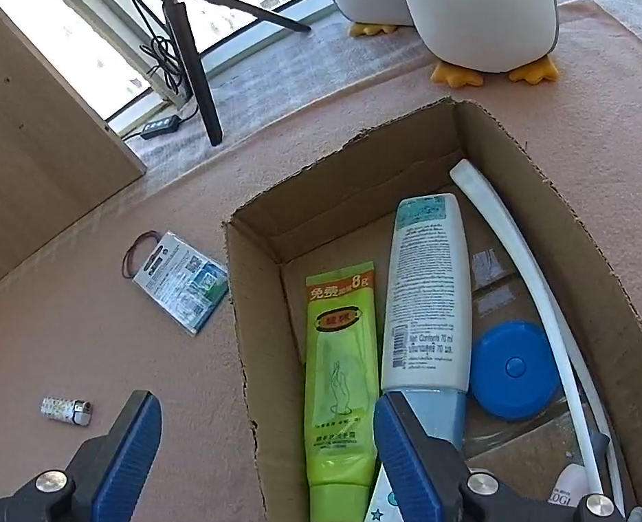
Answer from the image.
<question>Quick one: depth of the surface at <439, 260>?</question>
<answer>Maybe 0.217 m.</answer>
<question>need distance the surface at <245, 472> to the surface at <545, 121></question>
<answer>approx 0.317 m</answer>
<question>What depth would a depth sensor at the camera report for the surface at <102, 161>?</question>
<answer>I'd estimate 0.456 m.</answer>
<question>Along the viewing direction, how far away is the surface at <277, 407>?</question>
<answer>Estimated at 0.207 m.</answer>
<question>what is the distance from camera to the surface at <339, 80> minus the distance to the surface at <245, 472></question>
<answer>My estimate is 0.156 m.</answer>
